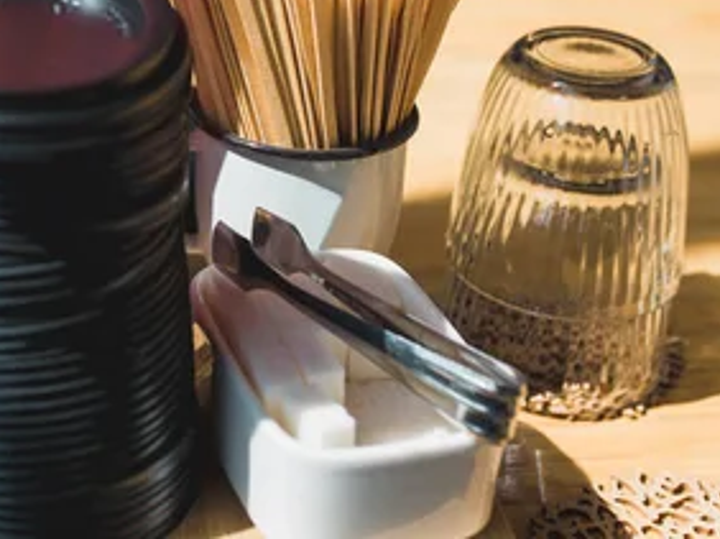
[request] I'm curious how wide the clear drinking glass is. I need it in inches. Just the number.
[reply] 2.7
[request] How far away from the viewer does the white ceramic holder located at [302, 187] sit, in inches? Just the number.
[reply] 29.8
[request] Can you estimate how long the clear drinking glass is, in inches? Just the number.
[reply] 4.6
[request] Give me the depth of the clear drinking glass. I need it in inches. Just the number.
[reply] 30.0
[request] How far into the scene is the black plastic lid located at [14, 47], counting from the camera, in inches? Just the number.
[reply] 25.9
